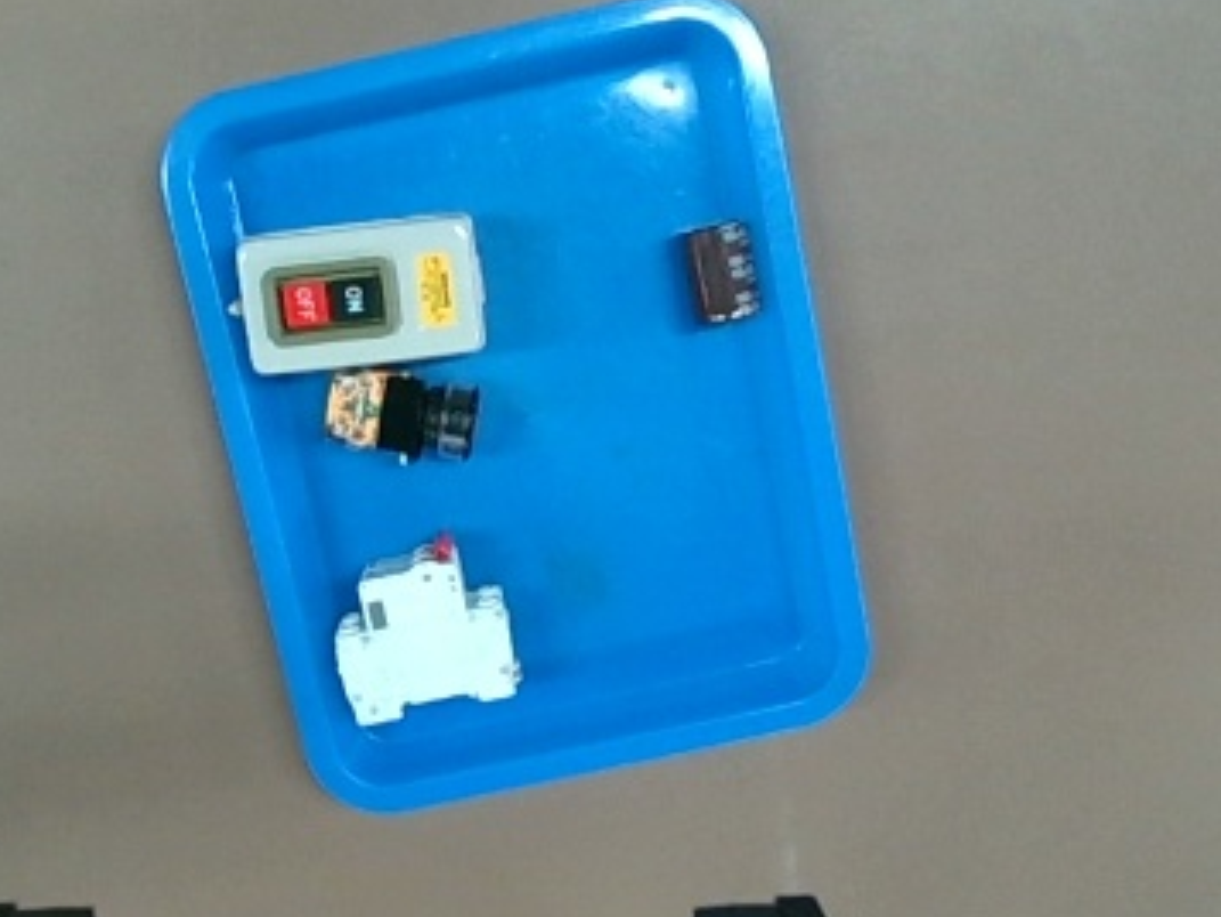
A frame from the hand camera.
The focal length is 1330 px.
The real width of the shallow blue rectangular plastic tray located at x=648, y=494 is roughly 26.2 cm.
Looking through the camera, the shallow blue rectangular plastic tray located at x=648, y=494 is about 62.2 cm away.
